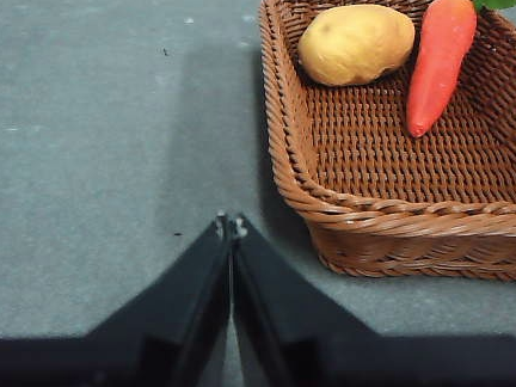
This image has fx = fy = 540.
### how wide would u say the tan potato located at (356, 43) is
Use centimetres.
6 cm

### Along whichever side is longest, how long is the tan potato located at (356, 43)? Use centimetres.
9 cm

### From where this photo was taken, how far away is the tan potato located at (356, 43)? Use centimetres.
40 cm

